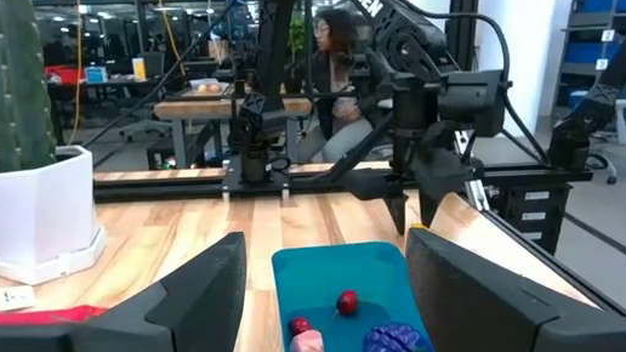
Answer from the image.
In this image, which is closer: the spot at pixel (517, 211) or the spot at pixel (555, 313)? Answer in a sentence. Of the spot at pixel (517, 211) and the spot at pixel (555, 313), the one in front from the camera's view is the spot at pixel (555, 313).
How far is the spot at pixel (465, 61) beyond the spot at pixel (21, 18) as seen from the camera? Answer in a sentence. Along the depth axis, the spot at pixel (465, 61) lies beyond the spot at pixel (21, 18) by 28.2 centimeters.
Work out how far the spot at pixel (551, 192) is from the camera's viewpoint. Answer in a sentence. The spot at pixel (551, 192) lies at roughly 79.3 centimeters from the camera.
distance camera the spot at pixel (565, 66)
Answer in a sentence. The z-distance from the camera to the spot at pixel (565, 66) is 426.1 centimeters.
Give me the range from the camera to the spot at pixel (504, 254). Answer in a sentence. The photo places the spot at pixel (504, 254) at a depth of 53.2 centimeters.
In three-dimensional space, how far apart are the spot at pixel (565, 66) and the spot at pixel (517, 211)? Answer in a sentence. As the crow flies, the spot at pixel (565, 66) to the spot at pixel (517, 211) is 430.1 centimeters.
